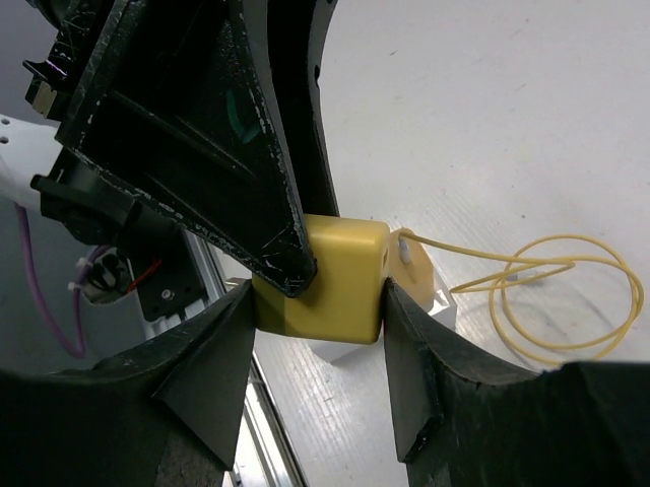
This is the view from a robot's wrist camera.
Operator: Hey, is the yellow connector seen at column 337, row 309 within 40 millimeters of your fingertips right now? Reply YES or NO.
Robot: YES.
